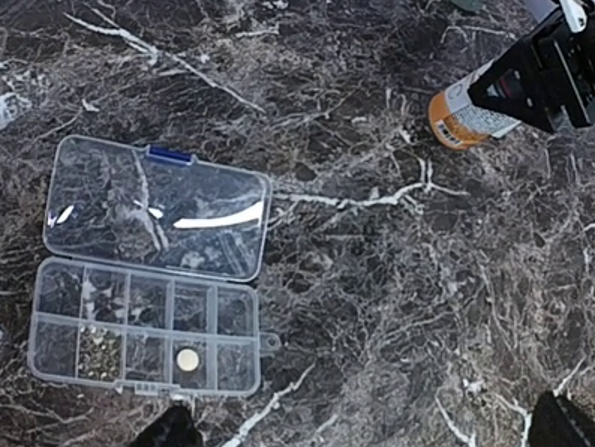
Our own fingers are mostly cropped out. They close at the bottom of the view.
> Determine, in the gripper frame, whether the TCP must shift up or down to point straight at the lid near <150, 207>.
down
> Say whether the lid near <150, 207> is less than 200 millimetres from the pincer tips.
no
